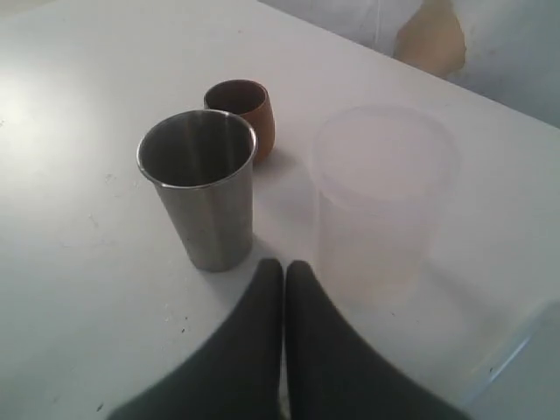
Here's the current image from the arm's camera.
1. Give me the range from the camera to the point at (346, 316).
34.1 cm
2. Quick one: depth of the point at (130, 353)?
33.0 cm
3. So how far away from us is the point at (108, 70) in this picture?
62.1 cm
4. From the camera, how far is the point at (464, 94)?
54.0 cm
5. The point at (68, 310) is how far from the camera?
35.8 cm
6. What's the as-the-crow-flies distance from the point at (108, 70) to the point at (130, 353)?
43.5 cm
